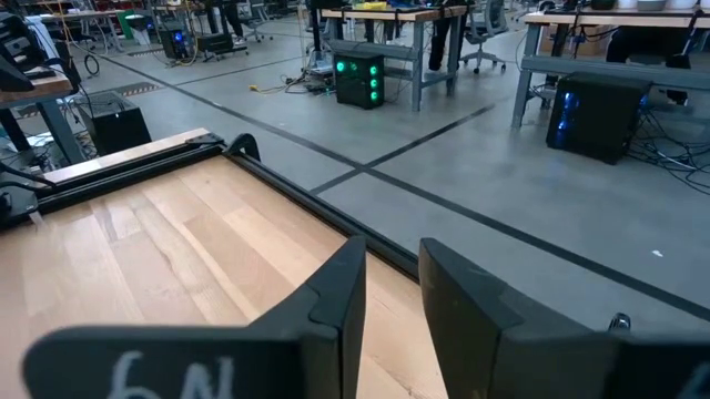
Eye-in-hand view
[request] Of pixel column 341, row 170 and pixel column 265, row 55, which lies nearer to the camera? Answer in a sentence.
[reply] Pixel column 341, row 170 is in front.
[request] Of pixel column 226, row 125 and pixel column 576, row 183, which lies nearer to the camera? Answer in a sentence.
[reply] Pixel column 576, row 183 is in front.
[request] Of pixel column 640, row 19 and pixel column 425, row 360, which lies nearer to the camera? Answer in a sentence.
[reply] Pixel column 425, row 360 is in front.
